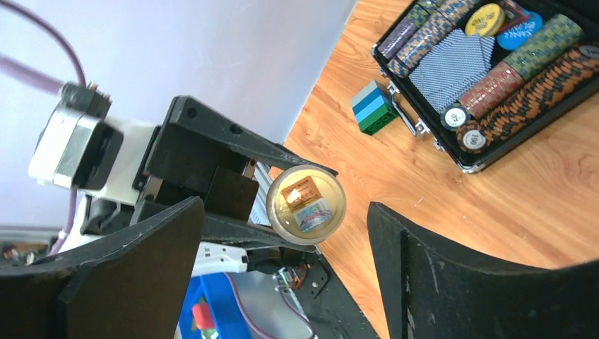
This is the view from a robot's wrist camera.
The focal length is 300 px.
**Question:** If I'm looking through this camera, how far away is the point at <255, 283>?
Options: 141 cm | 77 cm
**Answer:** 77 cm

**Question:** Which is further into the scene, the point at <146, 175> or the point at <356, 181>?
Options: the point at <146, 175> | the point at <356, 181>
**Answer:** the point at <356, 181>

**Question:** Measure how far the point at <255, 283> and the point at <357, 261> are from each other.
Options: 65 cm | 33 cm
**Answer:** 33 cm

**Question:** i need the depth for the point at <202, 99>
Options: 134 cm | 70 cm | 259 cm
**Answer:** 70 cm

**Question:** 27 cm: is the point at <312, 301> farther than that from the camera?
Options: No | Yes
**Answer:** Yes

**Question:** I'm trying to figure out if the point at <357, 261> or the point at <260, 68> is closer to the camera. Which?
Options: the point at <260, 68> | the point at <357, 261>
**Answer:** the point at <357, 261>

